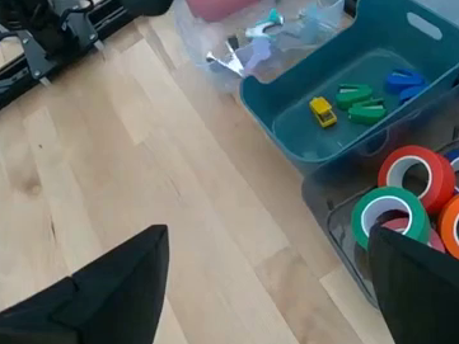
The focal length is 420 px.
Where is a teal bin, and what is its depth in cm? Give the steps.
Pixel: (401, 36)
Edges: (272, 138), (440, 17)
Apparent span = √((440 - 272)² + (138 - 17)²) = 207 px
Real span ≈ 21.2 cm
Distance from the camera = focal length × real span / apparent span = 420 × 21.2 / 207 = 43.0 cm
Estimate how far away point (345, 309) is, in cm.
37.8
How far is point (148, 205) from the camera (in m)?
0.504
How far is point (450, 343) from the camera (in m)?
0.073
